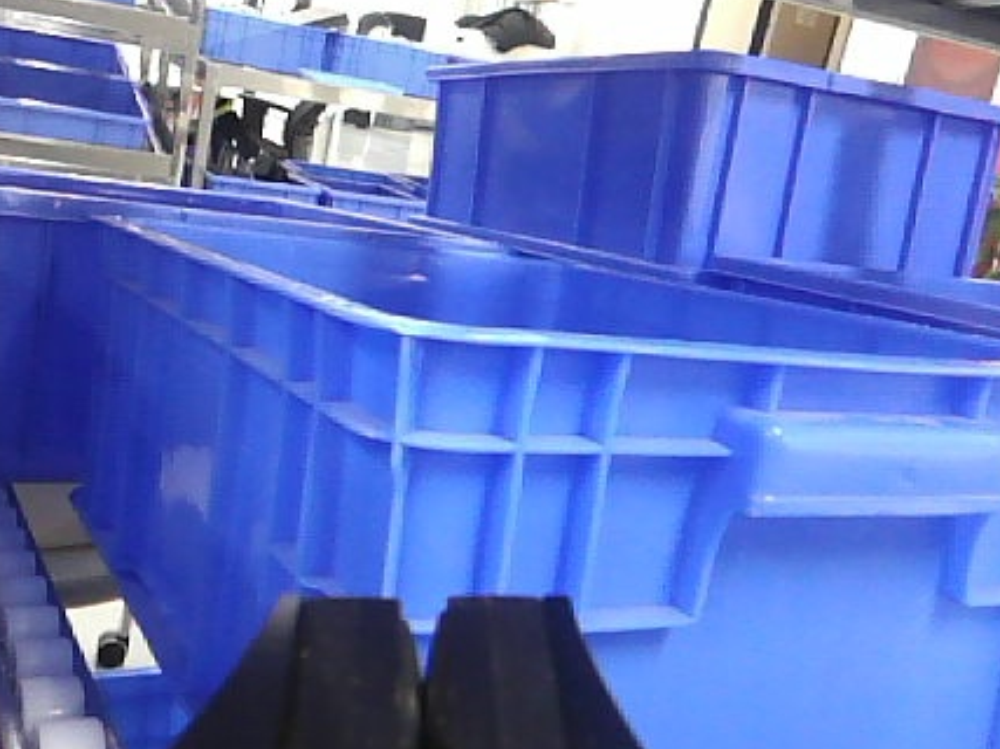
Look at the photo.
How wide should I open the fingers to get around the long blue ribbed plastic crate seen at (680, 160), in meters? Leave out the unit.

0.150

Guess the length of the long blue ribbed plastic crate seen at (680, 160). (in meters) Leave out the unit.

0.496

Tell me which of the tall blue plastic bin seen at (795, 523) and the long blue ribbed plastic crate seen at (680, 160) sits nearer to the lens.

tall blue plastic bin

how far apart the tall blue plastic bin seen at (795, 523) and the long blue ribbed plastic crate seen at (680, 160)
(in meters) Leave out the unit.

0.558

